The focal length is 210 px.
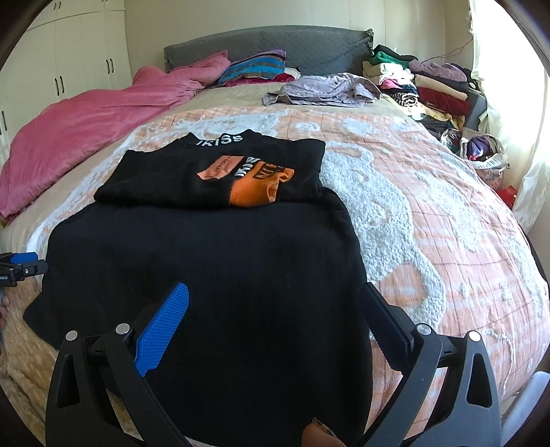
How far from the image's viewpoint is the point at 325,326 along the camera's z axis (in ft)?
0.429

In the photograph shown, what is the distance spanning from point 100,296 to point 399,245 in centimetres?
30.9

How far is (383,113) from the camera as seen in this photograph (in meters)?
0.657

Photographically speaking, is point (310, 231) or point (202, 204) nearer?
point (310, 231)

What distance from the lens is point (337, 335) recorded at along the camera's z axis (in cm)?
12.6

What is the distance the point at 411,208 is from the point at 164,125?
27.71 inches

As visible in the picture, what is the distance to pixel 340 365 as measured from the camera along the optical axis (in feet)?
0.367

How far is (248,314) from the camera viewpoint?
140 mm

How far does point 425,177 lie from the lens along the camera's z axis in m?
0.284

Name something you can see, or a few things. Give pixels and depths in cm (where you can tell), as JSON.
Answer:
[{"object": "black sweatshirt", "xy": [213, 248], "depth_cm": 17.9}, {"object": "lilac garment", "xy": [323, 89], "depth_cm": 71.5}, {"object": "pink duvet", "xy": [86, 120]}, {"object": "orange cuff", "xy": [256, 191], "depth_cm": 22.8}, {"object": "grey headboard", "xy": [275, 48], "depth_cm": 147.1}]

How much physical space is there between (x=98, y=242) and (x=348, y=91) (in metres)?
0.941

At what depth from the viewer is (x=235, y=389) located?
109 millimetres

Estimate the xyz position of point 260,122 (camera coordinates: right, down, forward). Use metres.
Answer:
(-0.035, -0.266, 0.498)

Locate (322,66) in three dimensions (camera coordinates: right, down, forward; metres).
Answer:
(0.451, -1.479, 1.508)

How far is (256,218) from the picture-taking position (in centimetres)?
21.0

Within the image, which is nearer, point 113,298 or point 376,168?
point 113,298

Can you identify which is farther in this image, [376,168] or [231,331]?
[376,168]

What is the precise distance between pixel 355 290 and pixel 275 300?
6.1 centimetres
